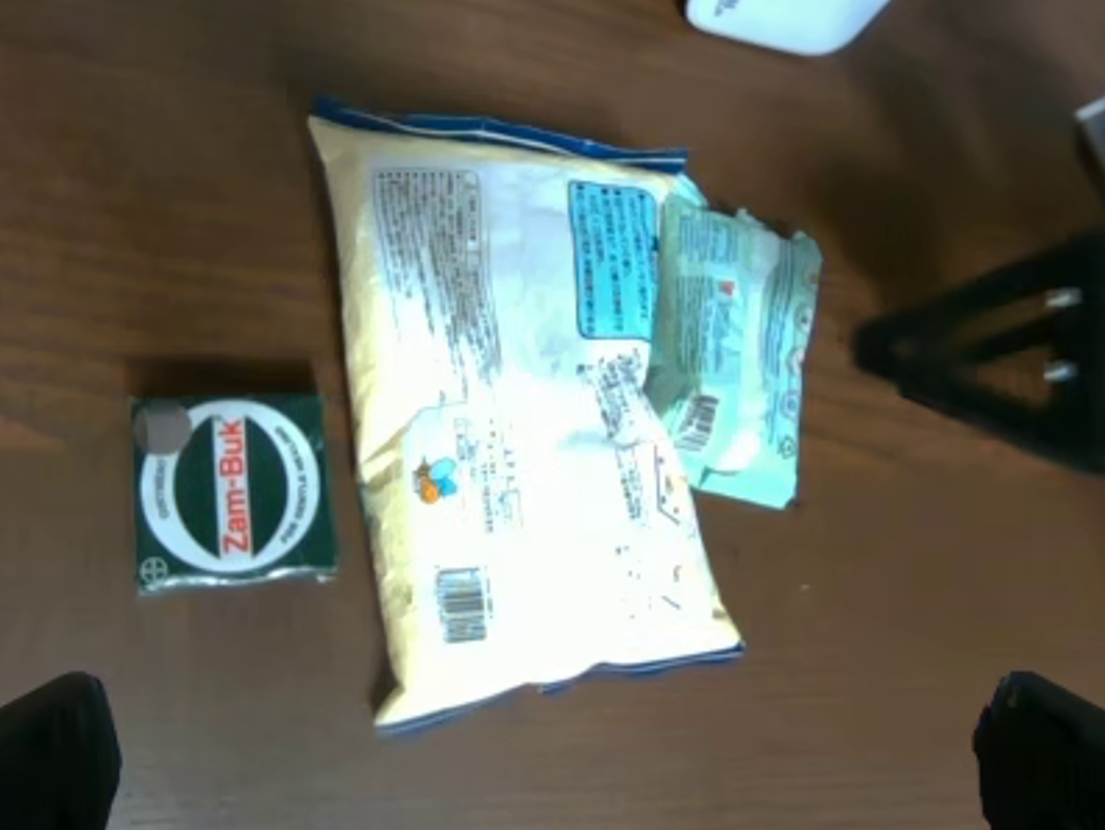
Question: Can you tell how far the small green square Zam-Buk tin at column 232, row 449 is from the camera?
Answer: The camera is 29.4 centimetres from the small green square Zam-Buk tin at column 232, row 449.

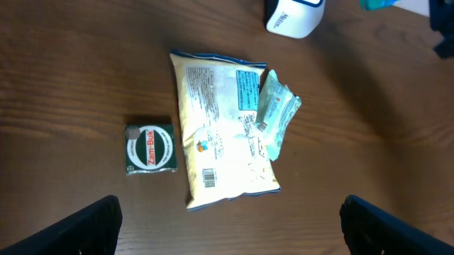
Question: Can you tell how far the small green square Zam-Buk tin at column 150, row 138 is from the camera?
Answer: The camera is 29.4 centimetres from the small green square Zam-Buk tin at column 150, row 138.

